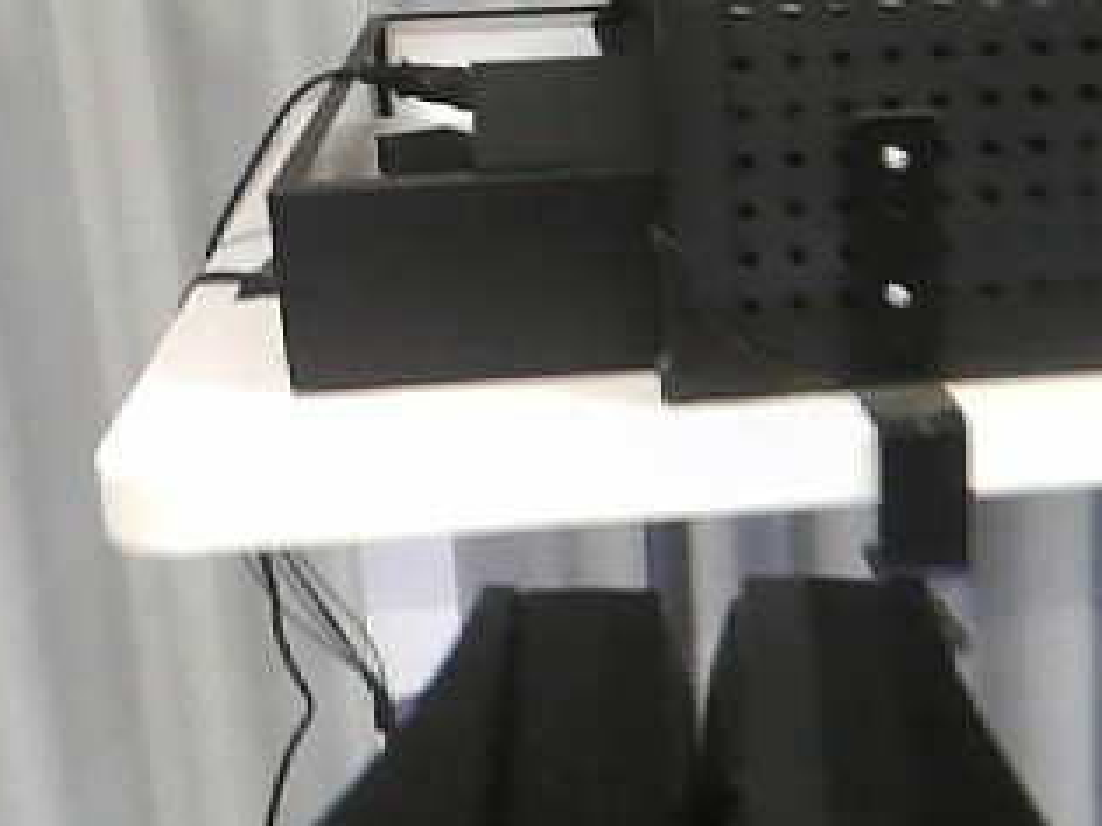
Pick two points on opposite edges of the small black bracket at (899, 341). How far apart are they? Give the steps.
Actual size ≈ 3.0 cm
Opposite edges: (849, 346), (940, 338)
Size in pixels = √((940 - 849)² + (346 - 338)²) = 91 px
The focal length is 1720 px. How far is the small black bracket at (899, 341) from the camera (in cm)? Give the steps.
Depth = focal length · actual size / size in pixels = 1720 · 3.0 / 91 = 56.7 cm
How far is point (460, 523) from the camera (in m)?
0.543
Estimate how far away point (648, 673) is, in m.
0.101
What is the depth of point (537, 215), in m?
0.579
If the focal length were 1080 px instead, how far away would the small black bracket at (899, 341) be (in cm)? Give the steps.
Depth = focal length · actual size / size in pixels = 1080 · 3.0 / 91 = 35.6 cm
